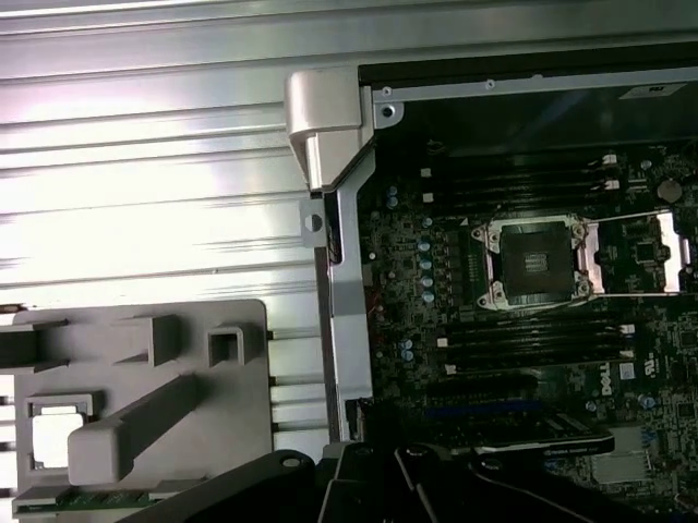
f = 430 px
### Which is farther away in this picture, the ribbed silver counter at (143, 196) or the spot at (520, 438)?
The ribbed silver counter at (143, 196).

### Is distance camera to the grey fixture at (235, 426) smaller than 0.7 m? (Y/N)
Y.

### Ranking the spot at (576, 113) and the motherboard at (402, 278) by distance from the camera, which comes out farther?
The motherboard at (402, 278).

### Depth estimate for the cpu at (53, 437), please. Answer in metres.
0.352 m.

